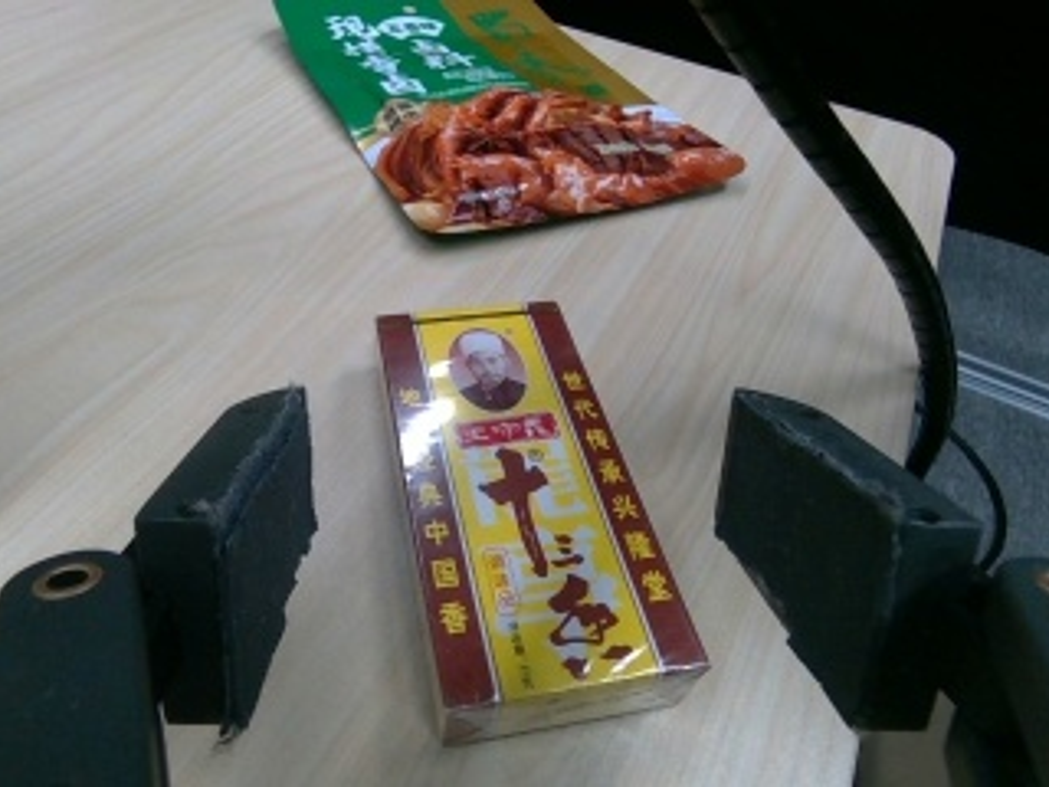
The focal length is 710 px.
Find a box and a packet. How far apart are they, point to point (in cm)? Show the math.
Box: at (555, 611), depth ≈ 15.7 cm
Packet: at (509, 139), depth ≈ 31.6 cm
Gap across the image ≈ 16.1 cm
Depth gap = 31.6 − 15.7 = 15.9 cm
Distance = √(gap across the image² + depth gap²) = √(16.1² + 15.9²) = 22.6 cm
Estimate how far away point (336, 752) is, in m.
0.158
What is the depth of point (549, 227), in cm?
29.5
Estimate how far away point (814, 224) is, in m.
0.312
